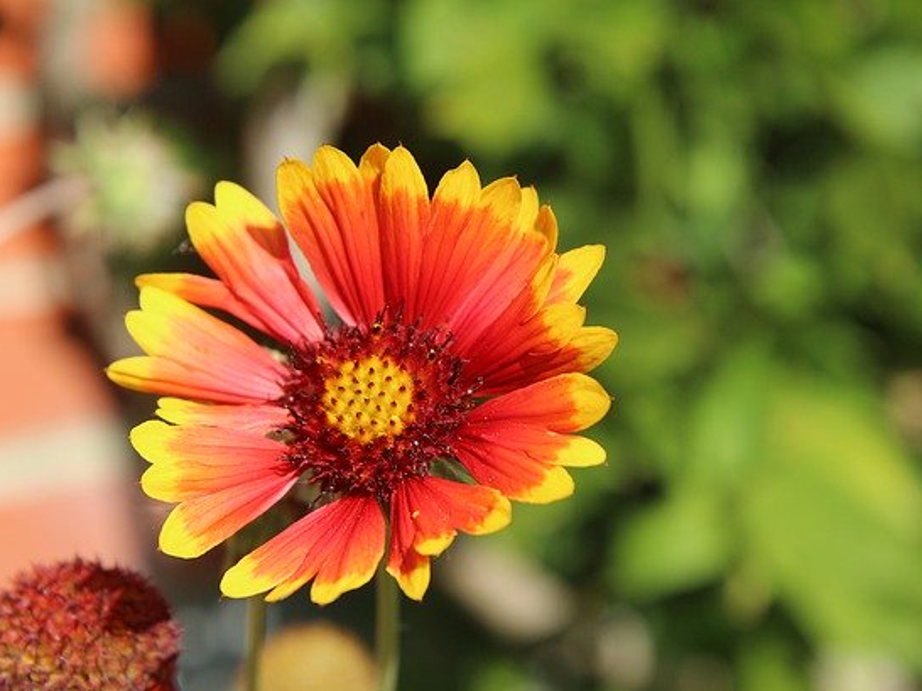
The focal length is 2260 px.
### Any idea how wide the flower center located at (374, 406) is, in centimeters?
2.8 centimeters

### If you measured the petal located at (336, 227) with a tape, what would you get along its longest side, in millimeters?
23 millimeters

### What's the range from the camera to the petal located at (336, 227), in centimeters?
30.2 centimeters

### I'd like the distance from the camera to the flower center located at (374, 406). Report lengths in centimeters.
32.8 centimeters

